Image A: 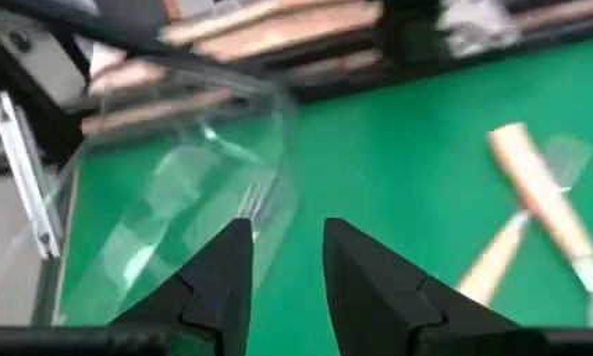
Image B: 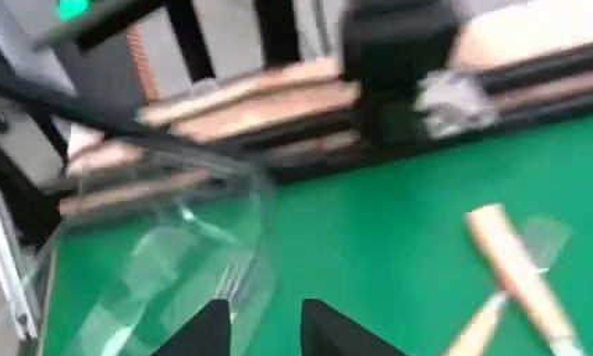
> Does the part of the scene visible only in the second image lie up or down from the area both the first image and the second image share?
Up
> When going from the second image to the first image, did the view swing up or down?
Down
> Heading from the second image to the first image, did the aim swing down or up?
Down
